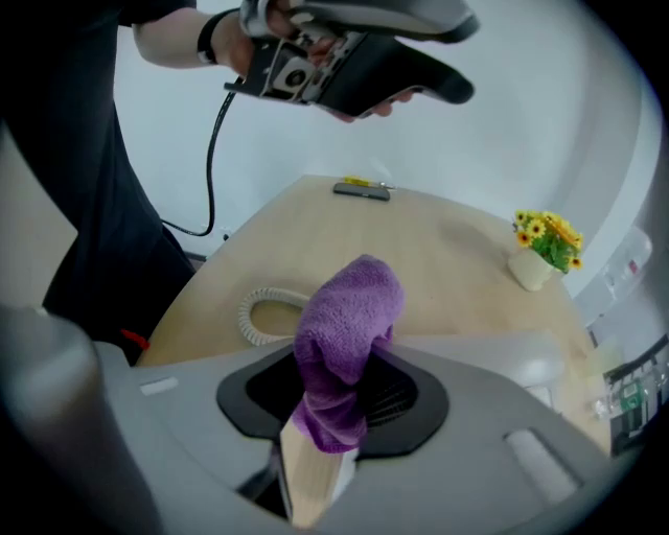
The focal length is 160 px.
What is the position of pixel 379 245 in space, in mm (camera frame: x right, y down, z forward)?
(81, -34, 283)

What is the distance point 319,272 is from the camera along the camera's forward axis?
0.23m

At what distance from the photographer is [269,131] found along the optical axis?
0.49m

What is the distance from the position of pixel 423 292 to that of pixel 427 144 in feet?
1.78

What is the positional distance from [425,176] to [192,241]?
63.50 inches

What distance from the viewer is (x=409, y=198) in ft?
1.57

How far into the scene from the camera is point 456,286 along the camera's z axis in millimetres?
218

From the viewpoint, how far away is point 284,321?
0.560 ft

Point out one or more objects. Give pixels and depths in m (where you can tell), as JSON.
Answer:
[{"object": "cloth", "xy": [344, 344], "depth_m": 0.074}, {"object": "cord", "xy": [261, 308]}]

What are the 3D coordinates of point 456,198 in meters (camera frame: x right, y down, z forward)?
(0.490, -0.267, 0.525)

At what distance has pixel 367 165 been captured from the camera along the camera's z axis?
0.53 meters

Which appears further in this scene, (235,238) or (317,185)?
(317,185)

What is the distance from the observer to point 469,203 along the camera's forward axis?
52.0 cm

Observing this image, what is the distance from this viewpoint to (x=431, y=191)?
1.766 feet

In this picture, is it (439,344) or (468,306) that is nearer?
(439,344)

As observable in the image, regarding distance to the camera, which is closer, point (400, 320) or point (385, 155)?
point (400, 320)

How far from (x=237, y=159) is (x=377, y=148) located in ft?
1.98

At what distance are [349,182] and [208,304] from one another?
53.0 centimetres
